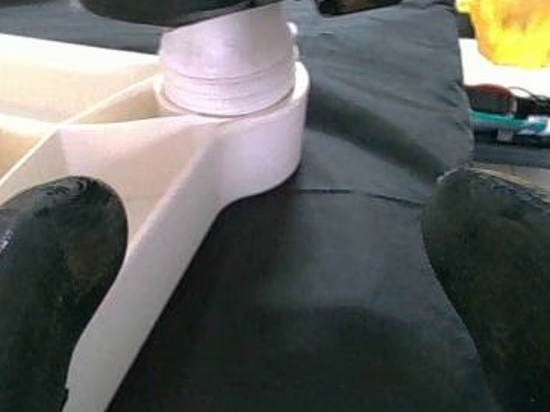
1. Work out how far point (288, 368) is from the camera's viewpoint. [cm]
Depth: 18.6 cm.
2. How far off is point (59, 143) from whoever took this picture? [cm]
Estimated at 18.8 cm.
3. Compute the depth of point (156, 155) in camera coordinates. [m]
Point (156, 155) sits about 0.204 m away.
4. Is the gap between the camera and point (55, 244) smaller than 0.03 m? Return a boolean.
false
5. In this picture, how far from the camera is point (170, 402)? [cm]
It's about 17.6 cm away.
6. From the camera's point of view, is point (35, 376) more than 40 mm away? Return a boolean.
true
